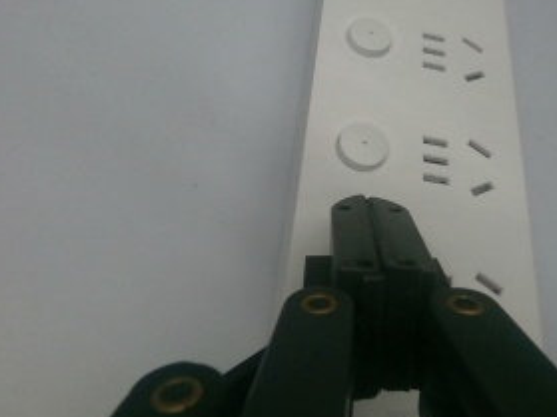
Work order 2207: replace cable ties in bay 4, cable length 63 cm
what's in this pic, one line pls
A closed black gripper over a white power strip on a pale grey surface.
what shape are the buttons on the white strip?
They're round, like short flat discs.
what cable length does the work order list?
63 cm
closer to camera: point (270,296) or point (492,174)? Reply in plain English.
Comparing point (270,296) and point (492,174), the smaller distance from the camera belongs to point (492,174).
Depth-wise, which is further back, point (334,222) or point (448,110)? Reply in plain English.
Comparing point (448,110) and point (334,222), the more distant object is point (448,110).
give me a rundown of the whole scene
A white power strip lies on a plain pale grey surface, with round buttons along one side and slotted sockets along the other. A dark gripper with its jaws closed reaches in from the bottom and covers part of the strip.
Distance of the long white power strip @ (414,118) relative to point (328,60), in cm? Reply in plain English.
The 3D distance between point (328,60) and the long white power strip @ (414,118) comes to 3.2 centimetres.
